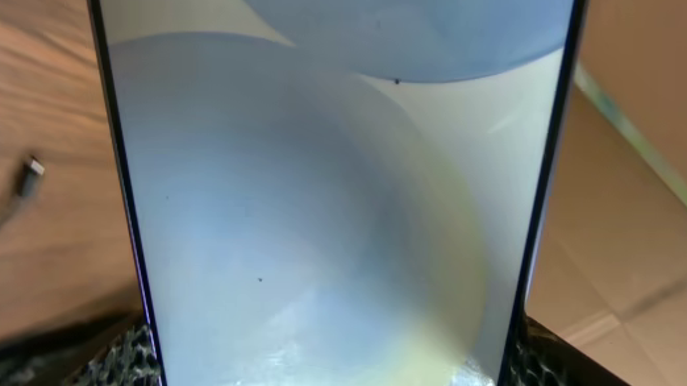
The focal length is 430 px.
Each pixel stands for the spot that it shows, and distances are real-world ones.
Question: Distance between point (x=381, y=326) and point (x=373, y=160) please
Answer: Around 34 mm.

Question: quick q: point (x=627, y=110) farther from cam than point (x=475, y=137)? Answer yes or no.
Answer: yes

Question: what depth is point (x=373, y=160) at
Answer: Depth: 72 mm.

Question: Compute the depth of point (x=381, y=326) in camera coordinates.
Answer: About 84 mm from the camera.

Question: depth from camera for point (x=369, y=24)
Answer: Somewhere near 64 mm.

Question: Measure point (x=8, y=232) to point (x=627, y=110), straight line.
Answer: Close to 881 mm.

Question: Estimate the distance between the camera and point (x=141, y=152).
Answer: 72 mm, roughly.

